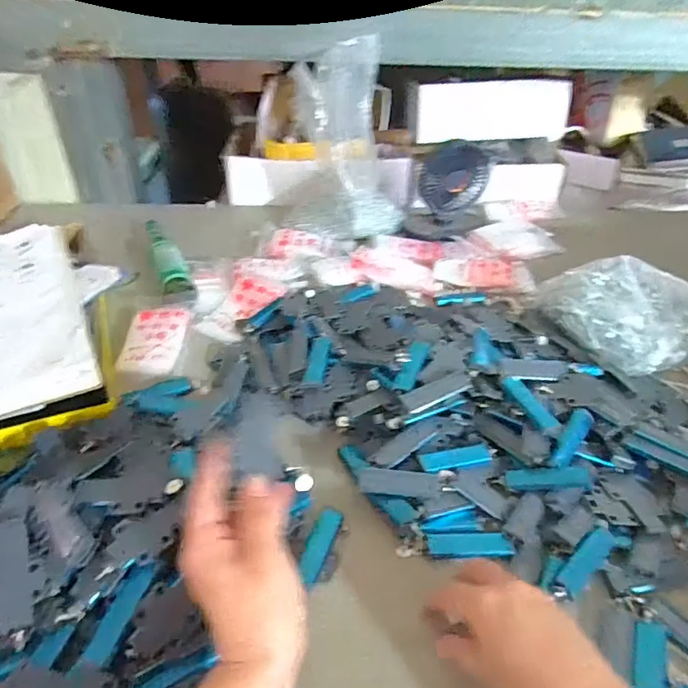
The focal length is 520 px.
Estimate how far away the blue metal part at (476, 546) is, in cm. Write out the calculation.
Edge pixels: (426, 545), (514, 545)
True span ≈ 7.8 cm
Span in the image = 514 - 426 = 88 px
Depth = focal length × true span / span in the image = 520 × 7.8 / 88 = 46.1 cm
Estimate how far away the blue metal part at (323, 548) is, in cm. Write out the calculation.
Edge pixels: (335, 510), (303, 583)
True span ≈ 7.2 cm
Span in the image = √((335 - 303)² + (583 - 510)²) = 80 px
Depth = focal length × true span / span in the image = 520 × 7.2 / 80 = 46.8 cm
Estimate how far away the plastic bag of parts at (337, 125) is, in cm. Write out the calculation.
Edge pixels: (329, 47), (354, 240)
True span ≈ 31.4 cm
Span in the image = √((354 - 329)² + (240 - 47)²) = 195 px
Depth = focal length × true span / span in the image = 520 × 31.4 / 195 = 83.7 cm
